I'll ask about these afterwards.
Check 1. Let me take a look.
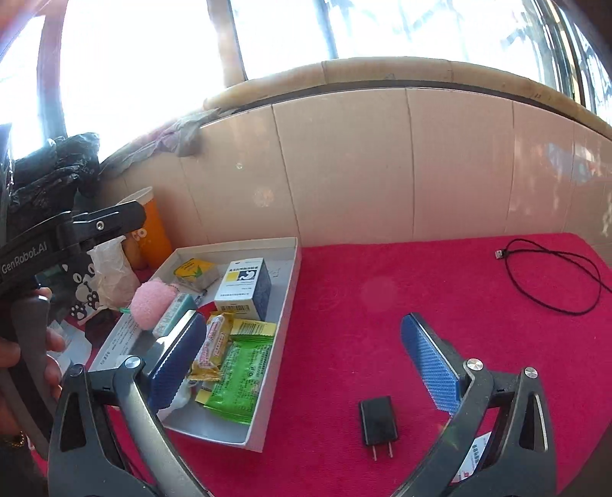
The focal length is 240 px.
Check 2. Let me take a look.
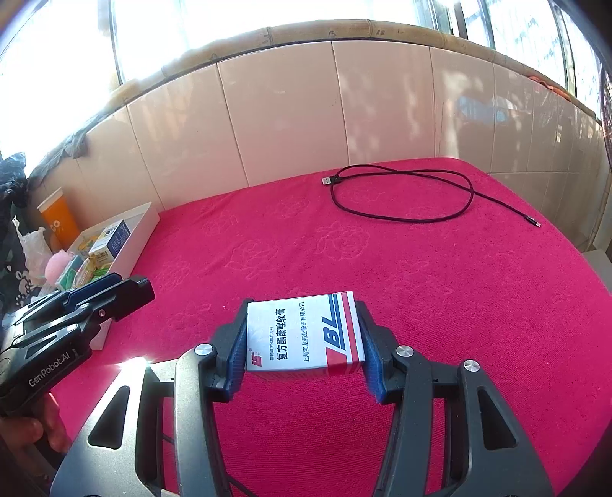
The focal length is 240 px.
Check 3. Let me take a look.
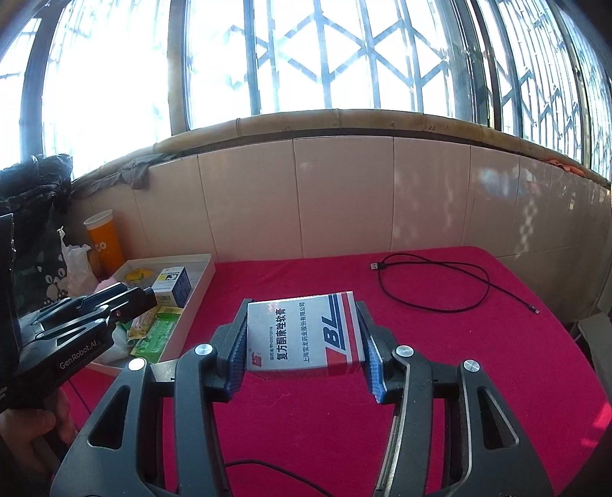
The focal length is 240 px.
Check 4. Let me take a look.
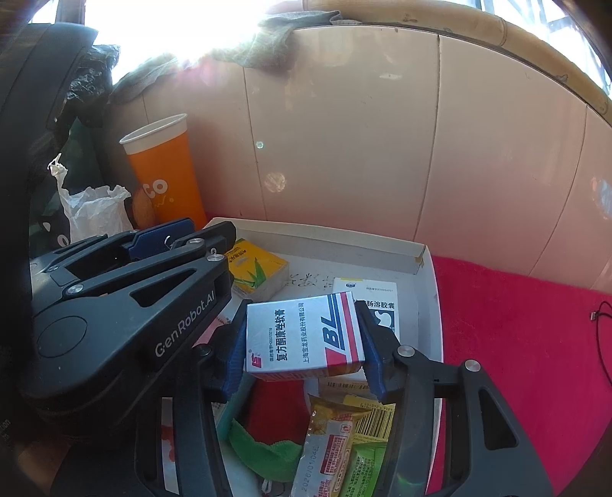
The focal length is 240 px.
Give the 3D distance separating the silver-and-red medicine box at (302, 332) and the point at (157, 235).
Roughly 10 cm
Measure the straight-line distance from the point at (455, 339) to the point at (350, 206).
Roughly 19 cm
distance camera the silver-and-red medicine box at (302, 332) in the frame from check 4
Roughly 9 cm
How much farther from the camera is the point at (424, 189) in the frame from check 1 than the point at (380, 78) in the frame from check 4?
16 cm
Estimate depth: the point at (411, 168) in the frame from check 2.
Roughly 38 cm
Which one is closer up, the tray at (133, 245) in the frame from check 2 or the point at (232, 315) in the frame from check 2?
The point at (232, 315) in the frame from check 2
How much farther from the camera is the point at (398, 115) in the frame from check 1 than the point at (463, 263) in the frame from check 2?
8 cm
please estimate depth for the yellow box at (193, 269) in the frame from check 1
Roughly 36 cm
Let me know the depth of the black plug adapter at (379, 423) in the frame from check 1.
Roughly 14 cm
